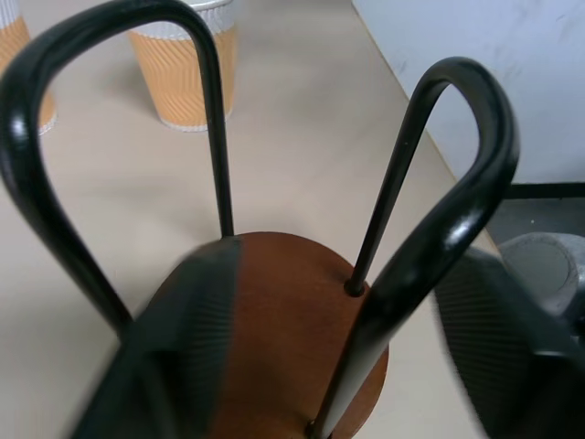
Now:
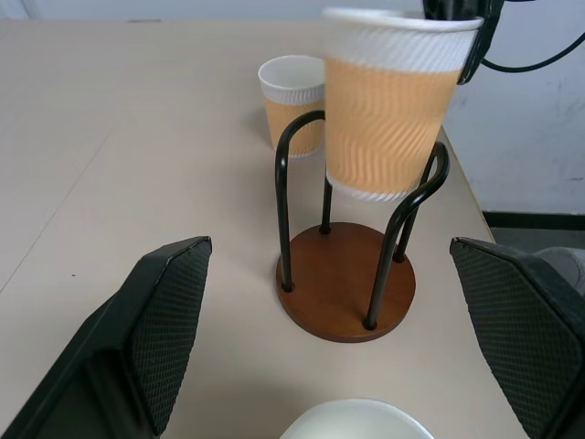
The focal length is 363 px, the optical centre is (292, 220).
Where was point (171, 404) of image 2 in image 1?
on the gripper
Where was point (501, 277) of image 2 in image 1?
on the gripper
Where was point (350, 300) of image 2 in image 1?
[278, 381]
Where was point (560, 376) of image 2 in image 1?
on the gripper
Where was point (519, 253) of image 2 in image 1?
on the gripper
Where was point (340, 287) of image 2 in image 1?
[260, 357]
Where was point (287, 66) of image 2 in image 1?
out of view
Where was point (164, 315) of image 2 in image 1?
on the gripper
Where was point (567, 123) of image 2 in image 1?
[505, 90]
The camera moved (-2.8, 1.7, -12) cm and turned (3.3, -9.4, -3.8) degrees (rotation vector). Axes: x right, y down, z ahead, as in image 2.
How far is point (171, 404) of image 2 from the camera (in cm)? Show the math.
Same point in image 1: it moves with the camera, so can't triangulate
Estimated depth: about 7.5 cm
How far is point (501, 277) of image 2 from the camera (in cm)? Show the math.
Same point in image 1: it moves with the camera, so can't triangulate
Estimated depth: about 7.9 cm
